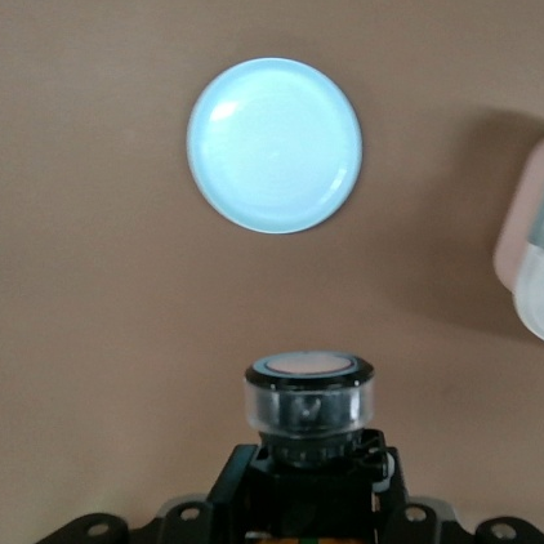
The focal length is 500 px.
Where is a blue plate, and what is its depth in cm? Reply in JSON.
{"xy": [273, 136], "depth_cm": 55.7}
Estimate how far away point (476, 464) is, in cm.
70.7
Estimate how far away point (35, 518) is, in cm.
68.2
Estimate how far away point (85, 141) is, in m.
0.55
